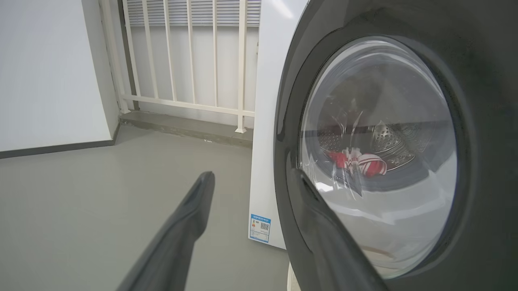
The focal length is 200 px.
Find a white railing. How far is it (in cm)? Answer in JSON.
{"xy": [190, 60], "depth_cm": 120.0}
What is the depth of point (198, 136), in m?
1.302
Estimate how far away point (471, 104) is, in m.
0.118
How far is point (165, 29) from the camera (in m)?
1.163
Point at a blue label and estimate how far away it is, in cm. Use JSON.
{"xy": [260, 228], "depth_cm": 58.9}
